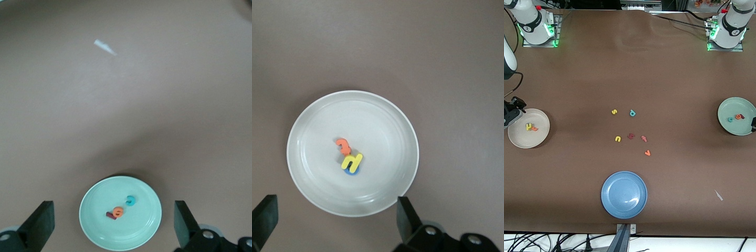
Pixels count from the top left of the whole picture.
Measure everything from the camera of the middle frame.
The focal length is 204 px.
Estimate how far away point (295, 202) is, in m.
0.349
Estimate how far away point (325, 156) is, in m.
0.326
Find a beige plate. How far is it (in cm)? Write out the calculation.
Pixel: (310, 179)
Edges: (287, 153), (418, 153)
Span in pixels = 418 - 287 = 131 px
True span: about 20.0 cm
Depth = focal length * true span / span in pixels = 204 * 20.0 / 131 = 31.1 cm
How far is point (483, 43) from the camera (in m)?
0.293
